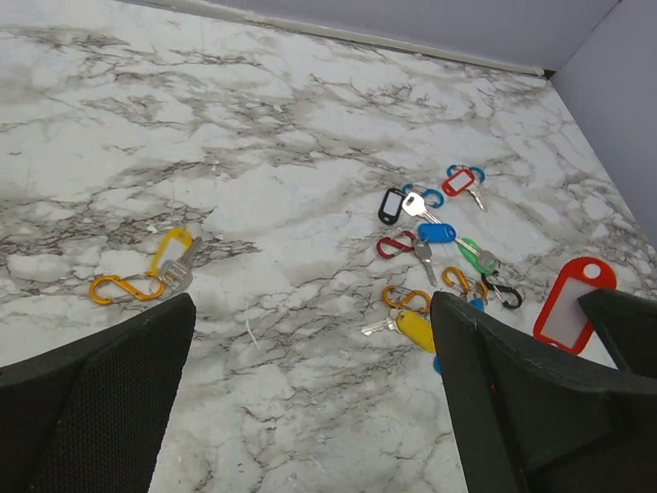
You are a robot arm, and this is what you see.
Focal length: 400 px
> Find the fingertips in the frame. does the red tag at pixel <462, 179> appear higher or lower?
higher
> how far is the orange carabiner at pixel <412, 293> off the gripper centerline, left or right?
3.3 inches right
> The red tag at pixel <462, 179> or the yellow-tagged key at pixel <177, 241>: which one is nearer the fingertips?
the yellow-tagged key
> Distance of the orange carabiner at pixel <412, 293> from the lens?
approx. 15.1 inches
